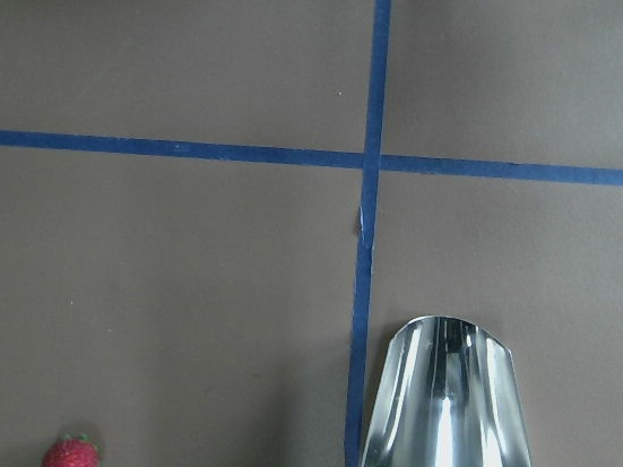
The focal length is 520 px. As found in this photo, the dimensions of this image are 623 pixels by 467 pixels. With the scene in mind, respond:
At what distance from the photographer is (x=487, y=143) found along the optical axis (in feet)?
1.05

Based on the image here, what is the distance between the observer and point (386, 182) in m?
0.32

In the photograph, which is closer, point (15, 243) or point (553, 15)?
point (553, 15)

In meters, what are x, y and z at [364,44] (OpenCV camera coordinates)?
(0.033, -0.118, 0.324)

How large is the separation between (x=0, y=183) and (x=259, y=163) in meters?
0.17

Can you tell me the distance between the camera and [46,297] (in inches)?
13.26

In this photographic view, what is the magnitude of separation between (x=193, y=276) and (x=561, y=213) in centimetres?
23.1

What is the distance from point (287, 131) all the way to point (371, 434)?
19.0cm

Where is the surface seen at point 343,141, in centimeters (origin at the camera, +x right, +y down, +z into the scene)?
(2.0, -5.7, 32.5)

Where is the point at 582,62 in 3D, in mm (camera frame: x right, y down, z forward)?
(168, -106, 315)

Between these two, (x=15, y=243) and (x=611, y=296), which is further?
(x=15, y=243)

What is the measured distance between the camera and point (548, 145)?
31.7 cm

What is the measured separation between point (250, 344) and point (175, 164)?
0.12 metres

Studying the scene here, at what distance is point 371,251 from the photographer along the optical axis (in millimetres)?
324

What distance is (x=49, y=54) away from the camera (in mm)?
336

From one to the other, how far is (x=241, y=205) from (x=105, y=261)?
0.09 m

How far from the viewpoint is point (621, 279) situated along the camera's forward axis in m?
0.32

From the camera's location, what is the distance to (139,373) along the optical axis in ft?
1.09

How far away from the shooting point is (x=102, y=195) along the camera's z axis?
0.33 metres

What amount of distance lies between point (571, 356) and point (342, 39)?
24.2 cm
